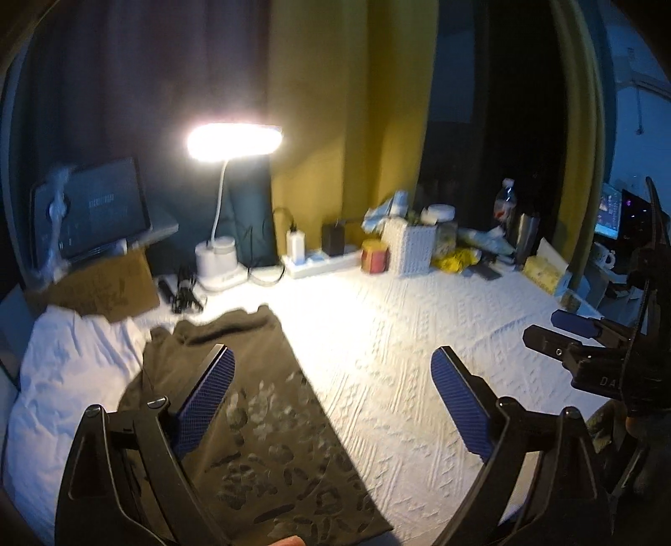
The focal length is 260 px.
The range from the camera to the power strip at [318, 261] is 55.7 centimetres.
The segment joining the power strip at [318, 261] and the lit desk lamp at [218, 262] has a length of 21.7 centimetres.
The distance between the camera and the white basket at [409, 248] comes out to 51.7 centimetres.
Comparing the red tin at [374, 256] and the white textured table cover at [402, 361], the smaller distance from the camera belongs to the white textured table cover.
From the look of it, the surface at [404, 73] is 37.9 centimetres from the camera.
